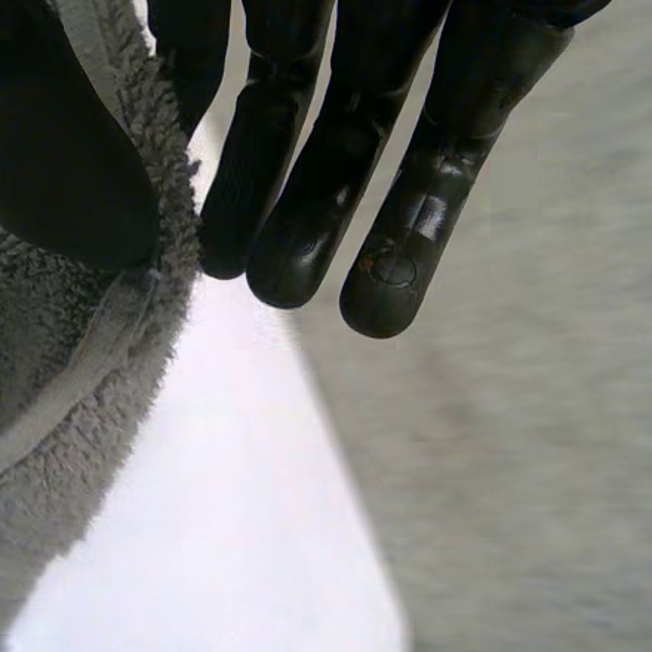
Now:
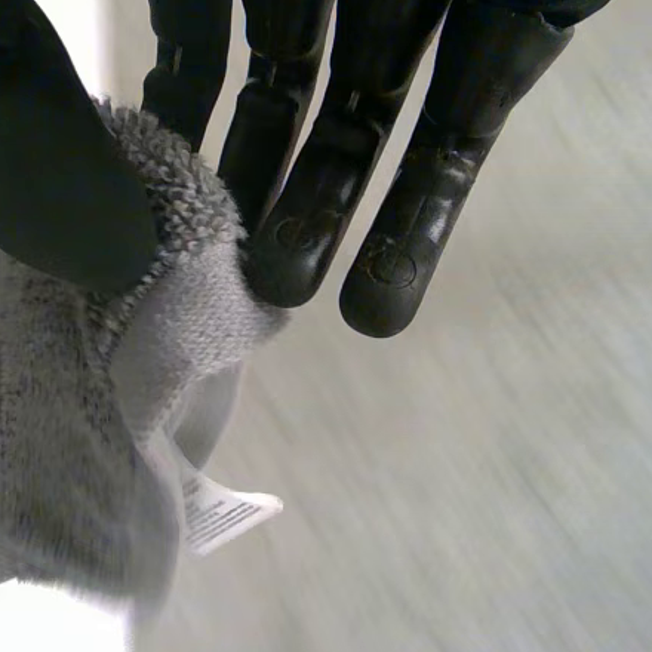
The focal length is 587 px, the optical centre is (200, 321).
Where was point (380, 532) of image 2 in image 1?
[378, 392]
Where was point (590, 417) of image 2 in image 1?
[523, 264]
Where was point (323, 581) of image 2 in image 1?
[343, 439]
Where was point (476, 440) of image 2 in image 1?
[438, 304]
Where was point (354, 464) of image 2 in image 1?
[349, 344]
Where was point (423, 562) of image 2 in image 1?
[414, 408]
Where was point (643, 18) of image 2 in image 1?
out of view
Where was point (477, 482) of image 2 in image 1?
[445, 337]
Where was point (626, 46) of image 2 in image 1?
out of view
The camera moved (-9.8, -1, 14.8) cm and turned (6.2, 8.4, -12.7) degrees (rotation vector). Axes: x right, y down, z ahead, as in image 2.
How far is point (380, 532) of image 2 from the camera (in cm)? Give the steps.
Match in image 1: (378, 392)
Lens distortion: small
Without the rotation = (378, 392) rotated by (-6.2, -8.4, 12.7) degrees = (264, 482)
Disparity in x = 264 − 380 = -116 px
Pixels from centre = 264 − 200 = 64 px
Depth = (focal length × move right − pixels from centre × move ahead) / disparity = (587 × (-9.8) − 64 × 14.8) / (-116) = (-5752.6 − 947.2) / (-116) = -6699.8 / (-116) = 57.8 cm
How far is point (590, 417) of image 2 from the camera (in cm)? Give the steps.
Match in image 1: (523, 264)
Lens distortion: small
Without the rotation = (523, 264) rotated by (-6.2, -8.4, 12.7) degrees = (417, 388)
Disparity in x = 417 − 590 = -173 px
Pixels from centre = 417 − 200 = 217 px
Depth = (focal length × move right − pixels from centre × move ahead) / disparity = (587 × (-9.8) − 217 × 14.8) / (-173) = (-5752.6 − 3211.6) / (-173) = -8964.2 / (-173) = 51.8 cm
